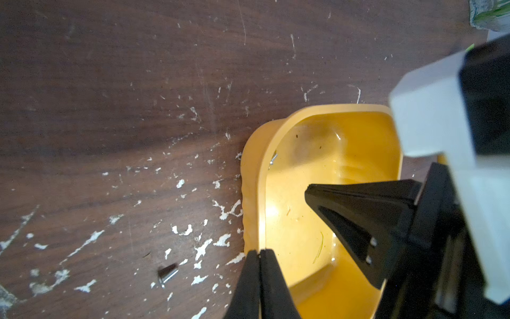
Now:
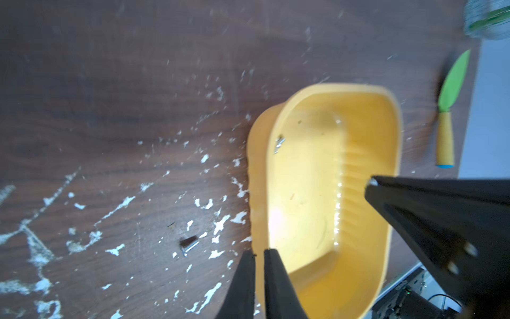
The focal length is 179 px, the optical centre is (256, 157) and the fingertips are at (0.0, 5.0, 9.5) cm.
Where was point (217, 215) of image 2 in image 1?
[198, 240]
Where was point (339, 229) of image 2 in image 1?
[337, 243]
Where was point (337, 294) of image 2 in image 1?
[334, 311]
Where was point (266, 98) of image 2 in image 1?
[247, 114]
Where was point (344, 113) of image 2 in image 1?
[343, 128]
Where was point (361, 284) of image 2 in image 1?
[357, 297]
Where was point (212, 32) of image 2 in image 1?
[181, 47]
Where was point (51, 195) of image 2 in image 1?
[7, 238]
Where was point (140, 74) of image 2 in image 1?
[100, 100]
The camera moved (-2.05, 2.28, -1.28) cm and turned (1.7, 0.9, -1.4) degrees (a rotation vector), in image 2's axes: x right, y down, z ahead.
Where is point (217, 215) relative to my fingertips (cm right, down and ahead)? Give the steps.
In image 1: (198, 240)
Lens distortion: small
With the camera's turn undone = (198, 240) rotated by (-1.7, -0.9, 1.4) degrees = (192, 245)
Disparity in y = 245 - 215 = 30 px
Pixels from centre = 245 - 157 = 88 px
Depth = (focal length · move down - pixels from centre · move ahead) / disparity = (179 · 2.28 - 88 · (-1.28)) / 30 = (408.12 - (-112.64)) / 30 = 520.76 / 30 = 17.4 cm
Right of the camera ≈ -3.8 cm
Down from the camera ≈ 5.3 cm
From the fingertips = (right, down, depth) - fingertips = (-3.8, 5.3, 17.4) - (0.0, 5.0, 9.5) = (-3.8, 0.3, 7.9) cm
Would closing now pinch that exact spot? no
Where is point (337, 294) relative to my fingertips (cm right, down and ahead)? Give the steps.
In image 1: (334, 311)
Lens distortion: small
With the camera's turn undone = (334, 311) rotated by (-1.7, -0.9, 1.4) degrees = (329, 321)
Disparity in y = 321 - 294 = 27 px
Pixels from centre = 321 - 157 = 164 px
Depth = (focal length · move down - pixels from centre · move ahead) / disparity = (179 · 2.28 - 164 · (-1.28)) / 27 = (408.12 - (-209.92)) / 27 = 618.04 / 27 = 22.9 cm
Right of the camera ≈ 10.4 cm
Down from the camera ≈ 16.4 cm
From the fingertips = (right, down, depth) - fingertips = (10.4, 16.4, 22.9) - (0.0, 5.0, 9.5) = (10.4, 11.4, 13.4) cm
Would closing now pinch that exact spot? no
